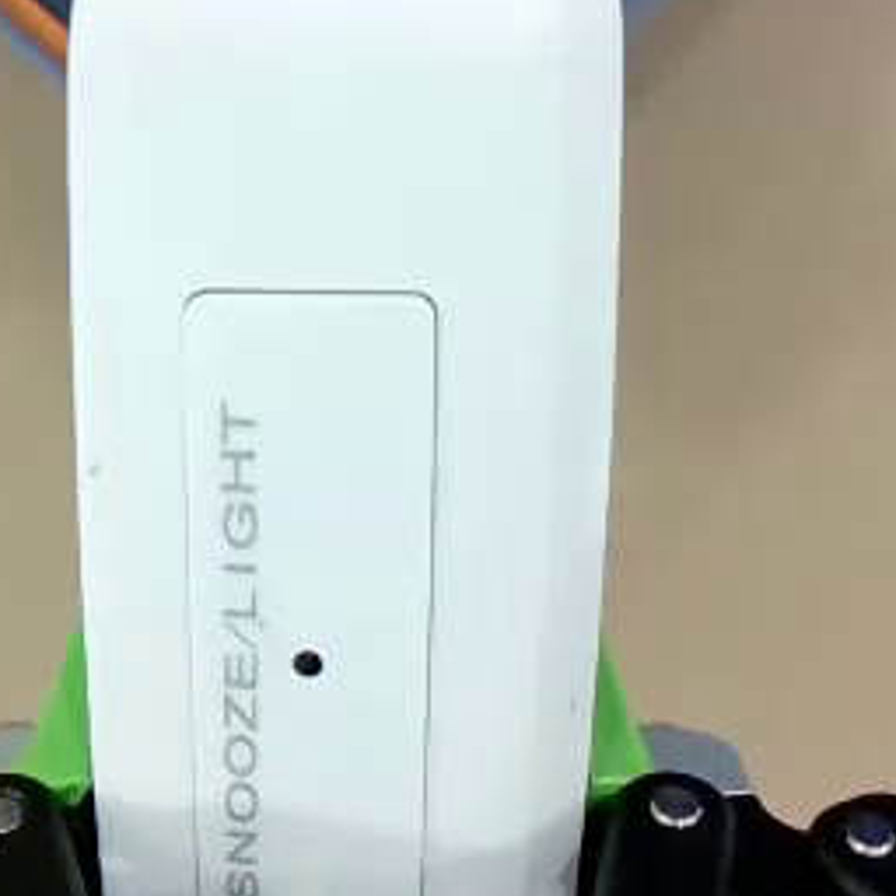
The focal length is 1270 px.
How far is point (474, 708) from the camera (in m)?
0.10
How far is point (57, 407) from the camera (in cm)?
39.0
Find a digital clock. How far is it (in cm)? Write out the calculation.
Pixel: (344, 337)
Edge pixels: (82, 495), (607, 495)
Span in the image = 607 - 82 = 525 px
Physical span ≈ 4.4 cm
Distance = focal length × physical span / span in the image = 1270 × 4.4 / 525 = 10.6 cm
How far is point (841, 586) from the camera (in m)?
0.38
